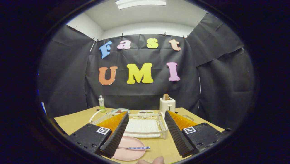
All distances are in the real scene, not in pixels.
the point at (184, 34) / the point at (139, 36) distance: 1000 millimeters
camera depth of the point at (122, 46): 984 millimeters
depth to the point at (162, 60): 999 millimeters
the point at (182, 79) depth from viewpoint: 967 millimeters
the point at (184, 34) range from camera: 1081 millimeters
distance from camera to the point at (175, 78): 962 millimeters
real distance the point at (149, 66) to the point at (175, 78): 398 millimeters
